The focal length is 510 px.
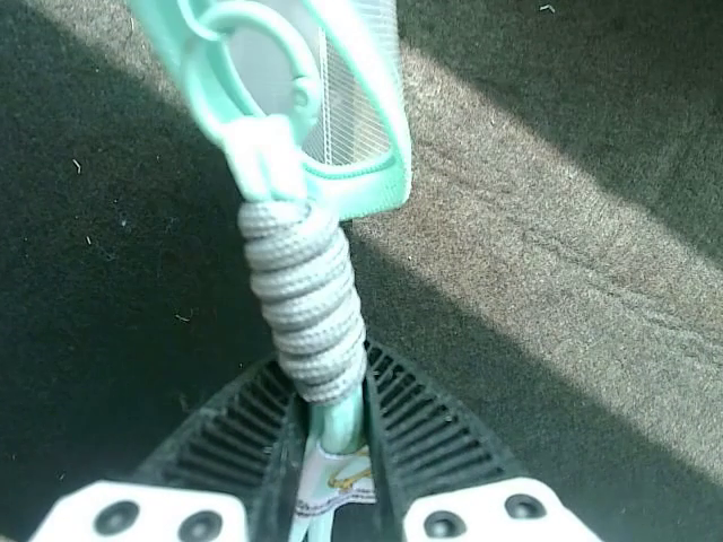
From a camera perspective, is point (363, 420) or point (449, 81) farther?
point (449, 81)

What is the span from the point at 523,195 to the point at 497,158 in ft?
0.07

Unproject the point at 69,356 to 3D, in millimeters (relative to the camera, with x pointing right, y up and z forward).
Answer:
(-140, -39, 234)

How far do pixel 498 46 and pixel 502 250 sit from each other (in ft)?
0.33

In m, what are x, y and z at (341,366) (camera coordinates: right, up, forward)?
(-0.007, -0.020, 0.106)

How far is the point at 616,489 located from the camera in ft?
0.88

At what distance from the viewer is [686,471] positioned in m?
0.27

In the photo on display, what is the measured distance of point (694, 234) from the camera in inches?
10.64

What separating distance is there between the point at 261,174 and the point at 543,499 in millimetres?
74

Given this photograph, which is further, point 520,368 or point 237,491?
point 520,368

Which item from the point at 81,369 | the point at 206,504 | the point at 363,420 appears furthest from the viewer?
the point at 81,369

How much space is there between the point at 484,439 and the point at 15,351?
229 millimetres

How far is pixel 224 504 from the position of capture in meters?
0.07

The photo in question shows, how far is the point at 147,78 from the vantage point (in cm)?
23.4

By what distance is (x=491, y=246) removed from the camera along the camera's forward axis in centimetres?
25.5

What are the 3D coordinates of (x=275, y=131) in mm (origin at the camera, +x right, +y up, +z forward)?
(-20, 27, 100)

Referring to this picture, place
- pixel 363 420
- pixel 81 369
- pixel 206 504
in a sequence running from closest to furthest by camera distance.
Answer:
pixel 206 504 < pixel 363 420 < pixel 81 369

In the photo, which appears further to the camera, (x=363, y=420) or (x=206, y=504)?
(x=363, y=420)

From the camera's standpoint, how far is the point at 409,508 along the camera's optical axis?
77 mm

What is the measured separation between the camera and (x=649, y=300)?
0.27m

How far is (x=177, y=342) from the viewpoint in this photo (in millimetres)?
239

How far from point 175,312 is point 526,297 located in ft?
0.56
